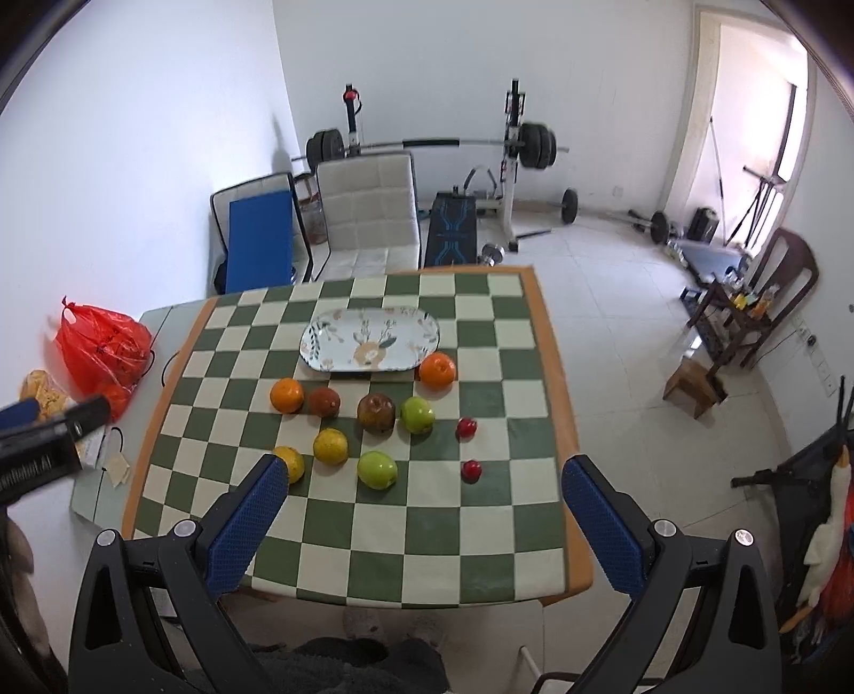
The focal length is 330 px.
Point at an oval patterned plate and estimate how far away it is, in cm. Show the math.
Pixel: (395, 338)
Edge pixels: (300, 341), (439, 337)
Span in the image = √((439 - 300)² + (341 - 337)²) = 139 px
Physical span ≈ 28.2 cm
Depth = focal length × physical span / span in the image = 330 × 28.2 / 139 = 66.9 cm
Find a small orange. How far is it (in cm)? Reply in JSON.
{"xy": [286, 394], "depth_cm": 54.8}
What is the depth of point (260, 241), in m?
1.136
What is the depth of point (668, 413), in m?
1.268
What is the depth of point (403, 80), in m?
1.534
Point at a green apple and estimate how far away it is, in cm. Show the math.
Pixel: (378, 471)
Edge pixels: (360, 456), (392, 483)
Span in the image = √((392 - 360)² + (483 - 456)²) = 42 px
Physical span ≈ 6.3 cm
Depth = focal length × physical span / span in the image = 330 × 6.3 / 42 = 49.5 cm
